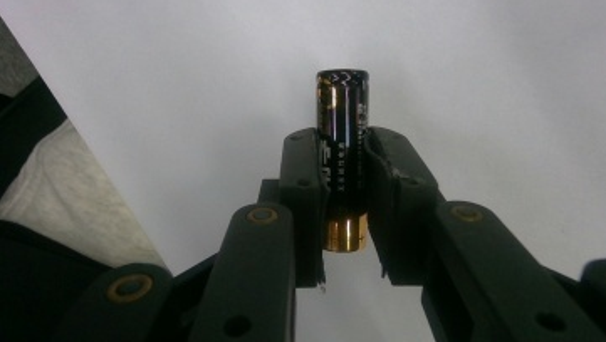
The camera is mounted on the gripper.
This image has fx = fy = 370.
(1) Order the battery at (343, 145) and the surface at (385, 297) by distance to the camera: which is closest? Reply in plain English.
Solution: That's the battery at (343, 145).
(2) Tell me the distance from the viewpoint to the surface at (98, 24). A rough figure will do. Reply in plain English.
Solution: The depth is 0.13 m.
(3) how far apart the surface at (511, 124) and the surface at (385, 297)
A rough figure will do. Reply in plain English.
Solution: Roughly 0.07 m.
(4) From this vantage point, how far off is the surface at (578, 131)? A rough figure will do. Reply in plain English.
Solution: That's 0.12 m.
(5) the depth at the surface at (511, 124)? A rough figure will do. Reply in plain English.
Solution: 0.12 m.
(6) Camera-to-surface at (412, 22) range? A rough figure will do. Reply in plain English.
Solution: The camera is 0.12 m from the surface at (412, 22).
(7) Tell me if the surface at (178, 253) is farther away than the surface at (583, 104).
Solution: Yes.
